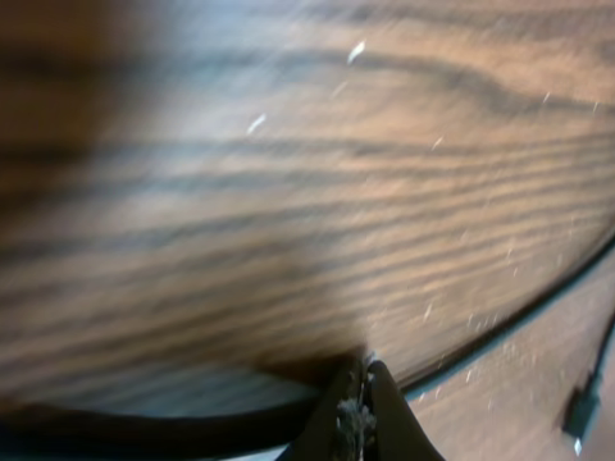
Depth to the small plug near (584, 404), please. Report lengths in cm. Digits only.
21.3
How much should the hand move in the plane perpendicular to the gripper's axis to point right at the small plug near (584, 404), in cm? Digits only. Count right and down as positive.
(11.3, 10.2)
